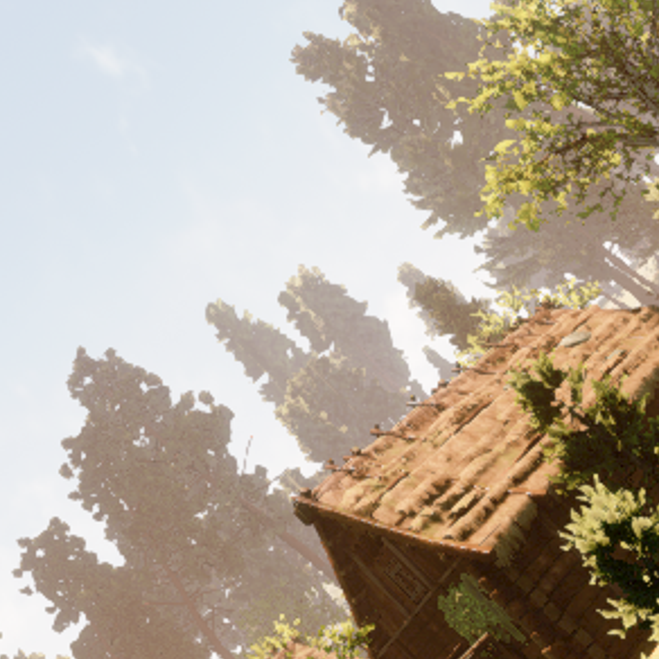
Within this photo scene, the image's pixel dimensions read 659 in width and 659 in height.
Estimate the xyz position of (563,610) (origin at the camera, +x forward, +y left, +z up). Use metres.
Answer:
(14.83, -4.95, -5.95)

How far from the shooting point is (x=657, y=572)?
21.0 feet

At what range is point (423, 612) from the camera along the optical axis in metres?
18.1

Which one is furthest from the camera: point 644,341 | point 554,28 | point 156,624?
point 156,624

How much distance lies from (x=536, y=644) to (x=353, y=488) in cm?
601

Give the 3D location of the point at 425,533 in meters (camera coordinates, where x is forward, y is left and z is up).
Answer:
(16.98, -2.33, -4.91)

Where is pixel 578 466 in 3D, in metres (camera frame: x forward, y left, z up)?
(15.39, -5.45, -3.00)

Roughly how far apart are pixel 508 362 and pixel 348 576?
27.9 ft

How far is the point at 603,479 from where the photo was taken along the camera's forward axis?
17.2 metres

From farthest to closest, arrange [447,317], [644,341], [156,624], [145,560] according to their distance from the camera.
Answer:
[145,560]
[156,624]
[447,317]
[644,341]

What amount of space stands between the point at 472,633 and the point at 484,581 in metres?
2.29

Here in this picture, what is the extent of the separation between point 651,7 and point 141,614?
212 ft

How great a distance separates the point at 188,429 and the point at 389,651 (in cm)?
6093

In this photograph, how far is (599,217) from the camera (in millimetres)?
79468

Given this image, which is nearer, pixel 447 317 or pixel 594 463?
pixel 594 463

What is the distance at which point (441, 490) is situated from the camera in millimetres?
17729

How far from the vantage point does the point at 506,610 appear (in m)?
14.8

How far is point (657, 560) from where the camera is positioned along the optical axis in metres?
14.5

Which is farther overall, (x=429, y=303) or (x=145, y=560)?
(x=145, y=560)

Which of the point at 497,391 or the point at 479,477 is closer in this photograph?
the point at 479,477

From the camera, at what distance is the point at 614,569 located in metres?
6.50

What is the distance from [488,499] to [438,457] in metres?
2.94

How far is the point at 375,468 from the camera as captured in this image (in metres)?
19.9
